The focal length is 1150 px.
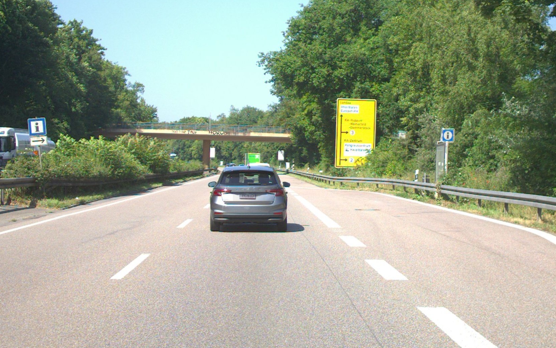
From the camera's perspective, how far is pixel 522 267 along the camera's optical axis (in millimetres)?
17010

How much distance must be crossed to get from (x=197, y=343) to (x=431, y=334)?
7.31 ft

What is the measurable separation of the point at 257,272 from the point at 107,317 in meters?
4.85

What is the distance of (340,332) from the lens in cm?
1051

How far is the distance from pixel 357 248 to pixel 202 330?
10.3 meters

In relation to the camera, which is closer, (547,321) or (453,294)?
(547,321)

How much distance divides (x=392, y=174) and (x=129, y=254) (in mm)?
53730

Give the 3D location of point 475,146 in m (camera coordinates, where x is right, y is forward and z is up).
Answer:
(9.20, 53.63, 1.25)

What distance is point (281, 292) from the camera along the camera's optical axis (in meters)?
13.7

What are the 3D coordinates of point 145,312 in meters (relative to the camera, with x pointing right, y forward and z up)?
(-1.35, 11.74, -1.41)

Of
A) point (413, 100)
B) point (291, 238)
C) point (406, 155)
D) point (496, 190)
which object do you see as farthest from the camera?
point (413, 100)

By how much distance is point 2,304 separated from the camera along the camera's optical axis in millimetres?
12324

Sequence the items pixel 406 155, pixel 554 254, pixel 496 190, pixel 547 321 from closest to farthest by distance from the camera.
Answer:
pixel 547 321 → pixel 554 254 → pixel 496 190 → pixel 406 155

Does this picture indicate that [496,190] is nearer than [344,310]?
No

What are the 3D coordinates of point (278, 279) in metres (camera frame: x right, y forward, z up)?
(0.01, 15.31, -1.39)

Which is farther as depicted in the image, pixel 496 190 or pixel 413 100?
pixel 413 100

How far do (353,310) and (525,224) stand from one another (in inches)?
700

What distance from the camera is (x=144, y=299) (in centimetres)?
1285

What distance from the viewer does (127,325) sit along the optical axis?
10.8 metres

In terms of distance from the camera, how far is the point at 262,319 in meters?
11.3

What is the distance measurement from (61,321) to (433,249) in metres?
10.4

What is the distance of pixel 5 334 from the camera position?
10.2m

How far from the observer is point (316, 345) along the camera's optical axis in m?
9.74
